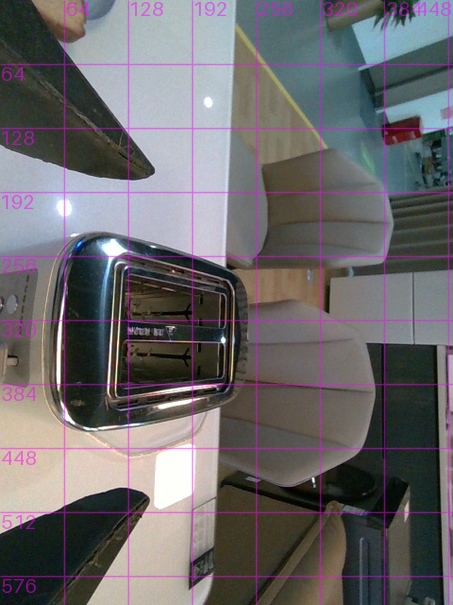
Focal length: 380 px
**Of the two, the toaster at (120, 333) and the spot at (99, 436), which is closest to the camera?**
the toaster at (120, 333)

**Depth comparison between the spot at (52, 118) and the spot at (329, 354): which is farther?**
the spot at (329, 354)

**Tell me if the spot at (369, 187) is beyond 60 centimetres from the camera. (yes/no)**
yes

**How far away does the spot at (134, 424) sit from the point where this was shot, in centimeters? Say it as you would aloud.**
thirty centimetres

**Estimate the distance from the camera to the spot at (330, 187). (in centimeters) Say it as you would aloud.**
one hundred forty-three centimetres

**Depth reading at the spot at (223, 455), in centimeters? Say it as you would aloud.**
one hundred six centimetres

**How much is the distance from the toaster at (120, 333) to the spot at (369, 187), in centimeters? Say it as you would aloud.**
one hundred thirty-four centimetres

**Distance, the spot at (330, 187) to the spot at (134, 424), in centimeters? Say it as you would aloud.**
one hundred thirty-four centimetres

